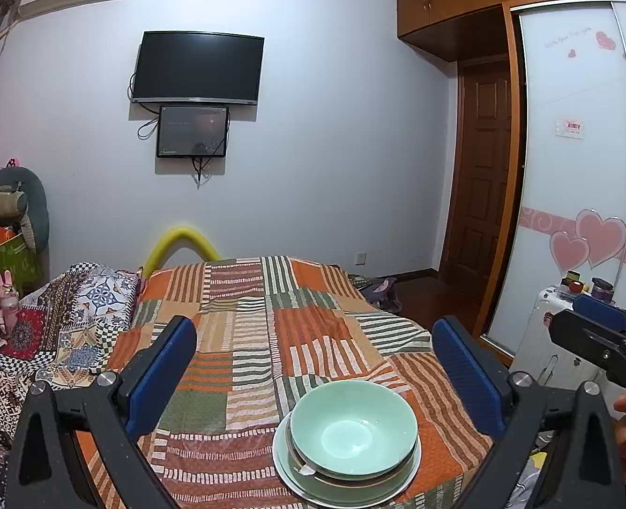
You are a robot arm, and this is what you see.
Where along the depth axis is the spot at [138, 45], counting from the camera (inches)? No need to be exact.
43 inches

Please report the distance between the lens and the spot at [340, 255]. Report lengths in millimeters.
2106 millimeters

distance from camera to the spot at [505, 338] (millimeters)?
1301 millimeters

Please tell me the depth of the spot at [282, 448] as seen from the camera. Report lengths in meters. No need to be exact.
0.31 meters

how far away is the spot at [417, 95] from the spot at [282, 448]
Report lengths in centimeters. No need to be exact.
241 centimeters

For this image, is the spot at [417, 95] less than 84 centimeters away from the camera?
No

